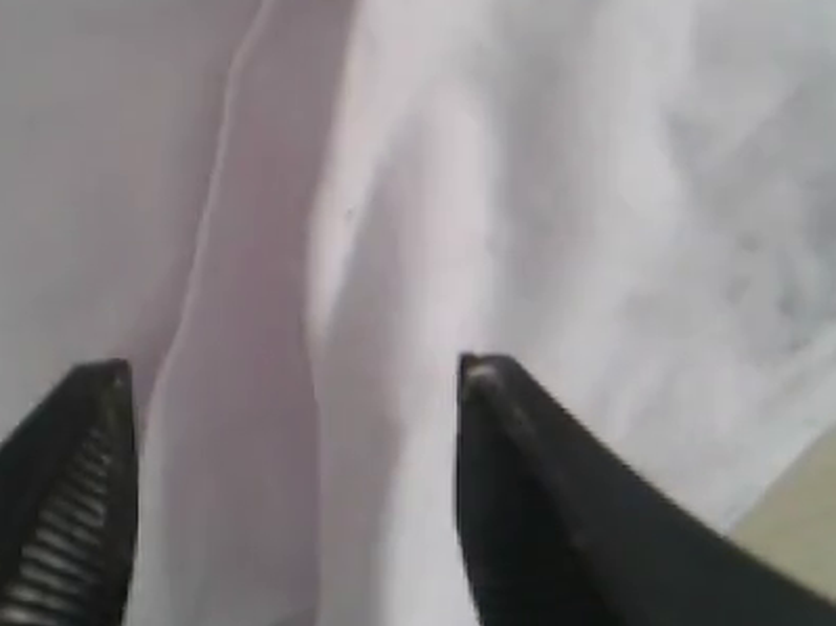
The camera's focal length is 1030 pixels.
| the white T-shirt near (66, 80) side-to-side offset (centimeters) | left: 4 |
| the white T-shirt near (66, 80) z-depth (centimeters) | 18 |
